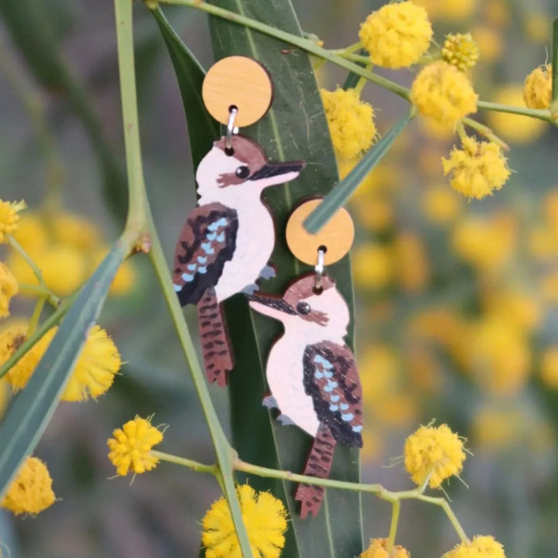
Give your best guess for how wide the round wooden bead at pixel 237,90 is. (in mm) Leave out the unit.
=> 12
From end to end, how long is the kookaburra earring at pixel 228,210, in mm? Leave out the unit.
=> 55
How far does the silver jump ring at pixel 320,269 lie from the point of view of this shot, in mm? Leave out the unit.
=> 177
